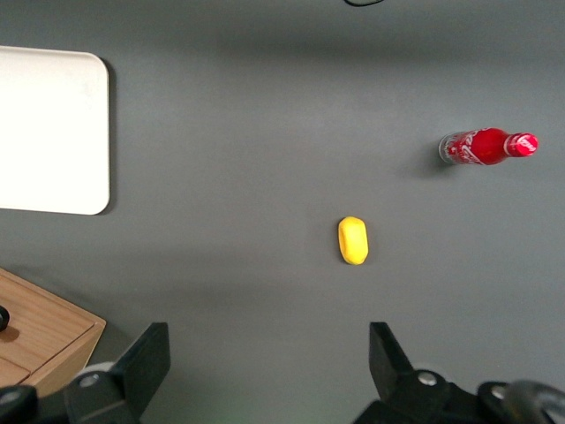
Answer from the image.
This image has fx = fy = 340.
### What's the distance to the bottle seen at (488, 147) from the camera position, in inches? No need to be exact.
Approx. 17 inches

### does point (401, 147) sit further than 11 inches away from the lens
Yes

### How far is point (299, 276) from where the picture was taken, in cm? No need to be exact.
Approx. 61 centimeters

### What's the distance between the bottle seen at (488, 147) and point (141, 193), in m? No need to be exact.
Approx. 0.54 meters

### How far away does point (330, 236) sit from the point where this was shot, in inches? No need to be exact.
Approx. 24 inches

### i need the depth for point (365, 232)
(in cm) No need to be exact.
Approx. 57 centimeters

